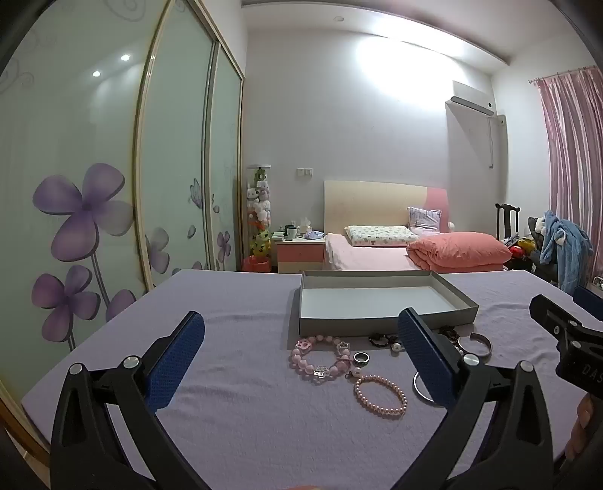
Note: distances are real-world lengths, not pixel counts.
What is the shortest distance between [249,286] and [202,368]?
0.883ft

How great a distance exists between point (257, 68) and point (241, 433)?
9.603 ft

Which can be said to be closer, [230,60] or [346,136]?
[230,60]

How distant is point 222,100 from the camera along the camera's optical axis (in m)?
1.612

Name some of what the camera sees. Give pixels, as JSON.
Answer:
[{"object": "small dark metal ring", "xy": [363, 358]}]

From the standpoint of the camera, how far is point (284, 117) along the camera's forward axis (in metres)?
2.199

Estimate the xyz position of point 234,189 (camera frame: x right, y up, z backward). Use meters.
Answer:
(-0.658, 0.553, -2.209)

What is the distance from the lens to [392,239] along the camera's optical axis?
1.947m

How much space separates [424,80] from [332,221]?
2.163 meters

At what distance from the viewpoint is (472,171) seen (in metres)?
2.254

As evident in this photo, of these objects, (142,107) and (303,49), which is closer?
(142,107)

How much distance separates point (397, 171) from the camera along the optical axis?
7.541ft

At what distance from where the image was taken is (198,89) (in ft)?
3.915

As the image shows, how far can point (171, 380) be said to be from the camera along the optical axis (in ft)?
0.216

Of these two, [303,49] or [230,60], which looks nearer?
[230,60]

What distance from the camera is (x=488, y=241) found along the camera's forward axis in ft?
4.029

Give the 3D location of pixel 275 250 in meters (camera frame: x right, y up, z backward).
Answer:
(-0.246, -0.052, -2.249)

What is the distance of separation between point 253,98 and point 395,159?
168.8 cm
